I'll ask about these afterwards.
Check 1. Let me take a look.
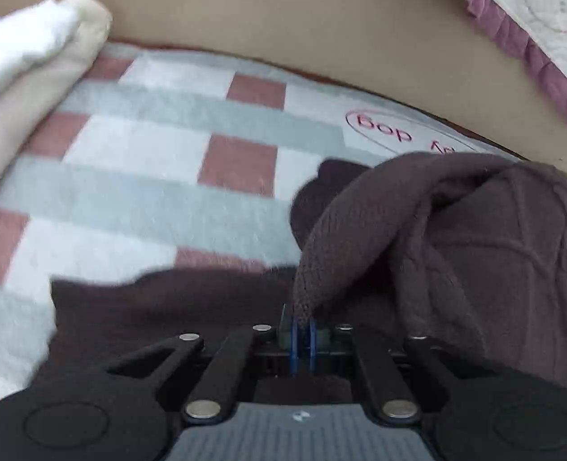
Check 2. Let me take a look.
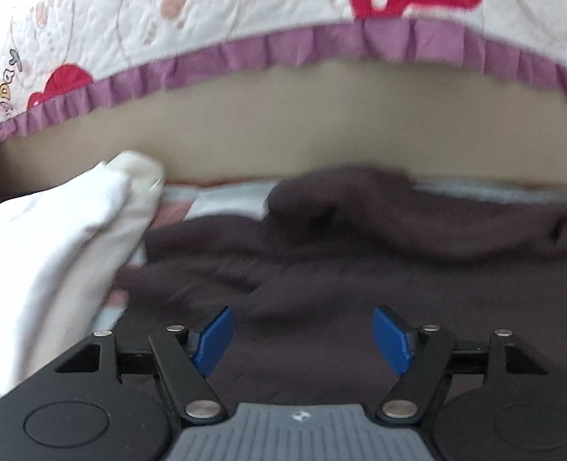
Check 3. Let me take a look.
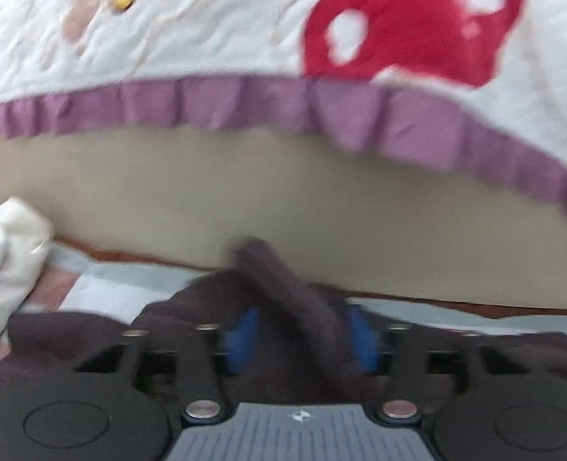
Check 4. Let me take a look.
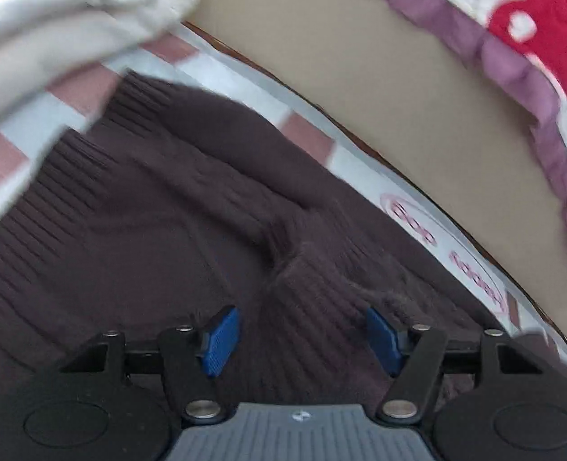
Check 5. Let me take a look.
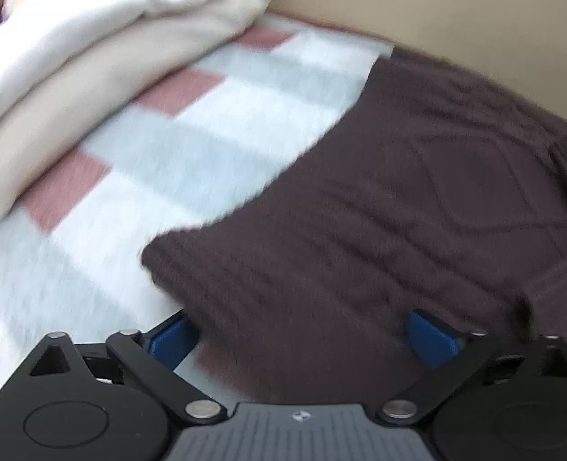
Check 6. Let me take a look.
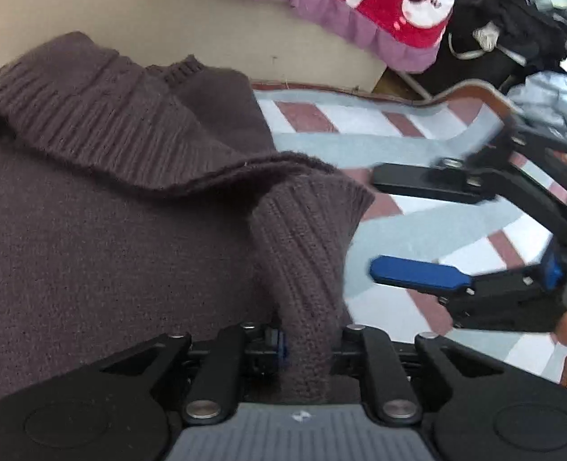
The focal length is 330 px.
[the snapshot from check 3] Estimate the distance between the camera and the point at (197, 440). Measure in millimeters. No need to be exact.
51 millimetres
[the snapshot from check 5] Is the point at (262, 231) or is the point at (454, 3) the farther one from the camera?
The point at (454, 3)
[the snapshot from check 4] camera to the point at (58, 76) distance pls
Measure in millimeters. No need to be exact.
207 millimetres
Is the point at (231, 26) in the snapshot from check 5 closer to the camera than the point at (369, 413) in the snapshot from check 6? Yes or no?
No
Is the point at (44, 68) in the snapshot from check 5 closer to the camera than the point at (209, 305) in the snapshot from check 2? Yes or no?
Yes
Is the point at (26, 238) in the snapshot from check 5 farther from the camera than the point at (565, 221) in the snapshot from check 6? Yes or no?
Yes
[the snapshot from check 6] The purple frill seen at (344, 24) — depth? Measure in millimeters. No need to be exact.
418 millimetres
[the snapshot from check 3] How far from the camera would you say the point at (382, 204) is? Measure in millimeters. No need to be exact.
333 millimetres
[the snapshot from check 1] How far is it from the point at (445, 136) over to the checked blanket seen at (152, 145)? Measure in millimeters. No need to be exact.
448 millimetres
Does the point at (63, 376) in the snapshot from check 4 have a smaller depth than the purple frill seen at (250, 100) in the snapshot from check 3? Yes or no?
Yes
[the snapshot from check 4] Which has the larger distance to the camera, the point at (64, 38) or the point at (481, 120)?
The point at (481, 120)
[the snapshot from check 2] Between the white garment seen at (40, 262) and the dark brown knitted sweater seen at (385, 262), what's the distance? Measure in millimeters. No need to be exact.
365 millimetres
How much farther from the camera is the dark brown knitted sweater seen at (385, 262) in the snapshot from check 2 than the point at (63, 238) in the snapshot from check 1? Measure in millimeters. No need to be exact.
72 millimetres
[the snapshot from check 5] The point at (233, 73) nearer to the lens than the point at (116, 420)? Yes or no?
No
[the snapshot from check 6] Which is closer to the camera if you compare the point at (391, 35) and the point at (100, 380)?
The point at (100, 380)
